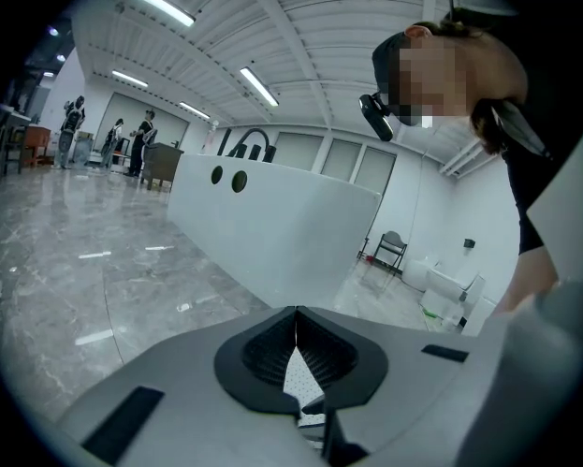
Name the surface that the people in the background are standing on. A shiny grey tiled floor.
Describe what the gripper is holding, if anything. The gripper doesn't appear to be holding anything.
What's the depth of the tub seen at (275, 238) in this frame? 0.54 meters.
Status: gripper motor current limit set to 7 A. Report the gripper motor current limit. 7 A
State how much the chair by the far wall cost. Can't tell from the photo.
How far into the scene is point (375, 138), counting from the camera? 2.77 meters.
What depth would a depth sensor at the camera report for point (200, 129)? 4.84 meters.
